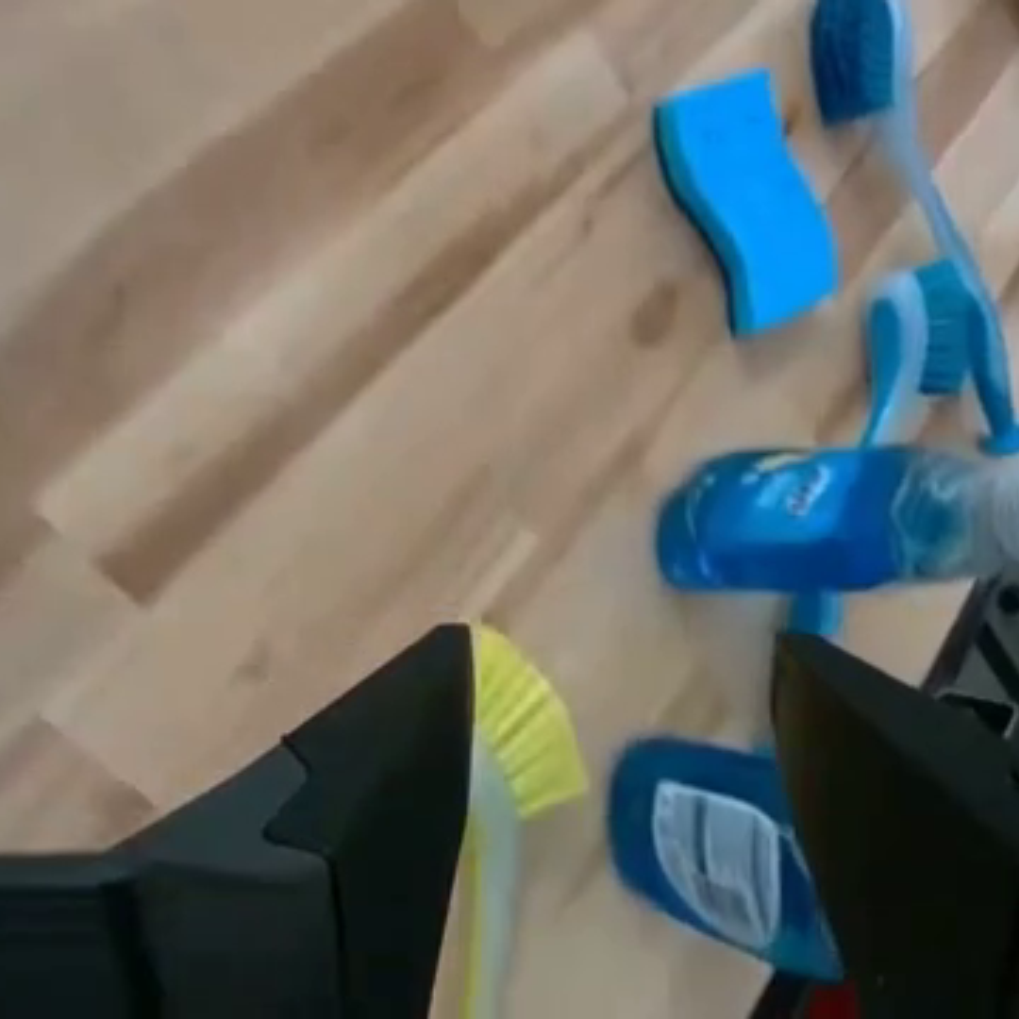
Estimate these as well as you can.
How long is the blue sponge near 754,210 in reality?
105 millimetres

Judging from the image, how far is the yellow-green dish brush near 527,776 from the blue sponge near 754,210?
258 millimetres

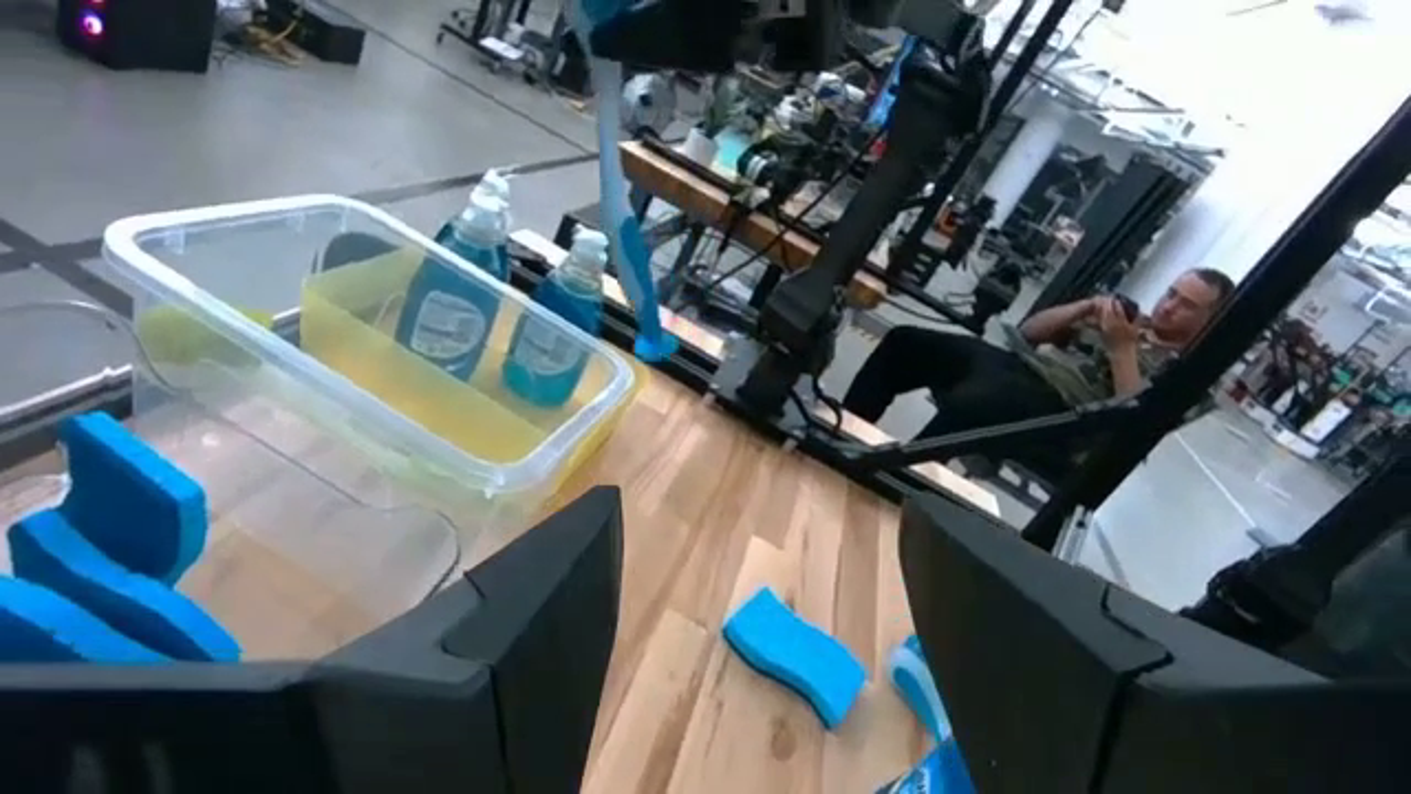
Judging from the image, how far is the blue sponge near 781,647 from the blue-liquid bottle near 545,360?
273 millimetres

